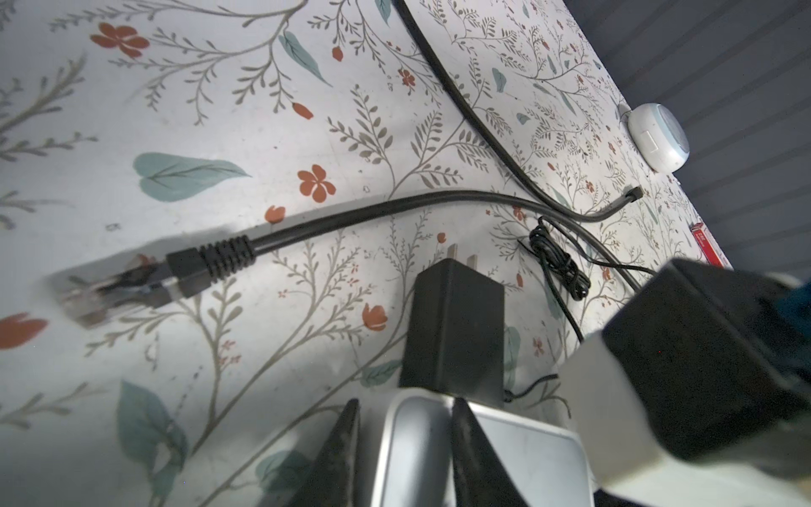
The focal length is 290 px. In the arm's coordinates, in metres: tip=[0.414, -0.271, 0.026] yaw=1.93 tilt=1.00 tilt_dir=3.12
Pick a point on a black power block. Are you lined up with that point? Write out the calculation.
Black power block: at (454, 342)
Spot straight below the gripper: (403, 418)
Error right in the picture ~ 0.016 m
Error up in the picture ~ 0.023 m
Picture right, in the arm's axes = (cos(yaw), sin(yaw)) = (cos(1.93), sin(1.93)) = (-0.352, 0.936)
Picture up, in the arm's axes = (-sin(yaw), cos(yaw)) = (-0.936, -0.352)
Move = error right * picture right + error up * picture up = 0.016 * (-0.352, 0.936) + 0.023 * (-0.936, -0.352) = (-0.027, 0.007) m
New position = tip + move = (0.414, -0.271) + (-0.027, 0.007) = (0.387, -0.264) m
Distance to move = sqrt((-0.027)**2 + 0.007**2) = 0.028 m
Lined up (within 0.02 m)? 0.028 >= 0.02, so no
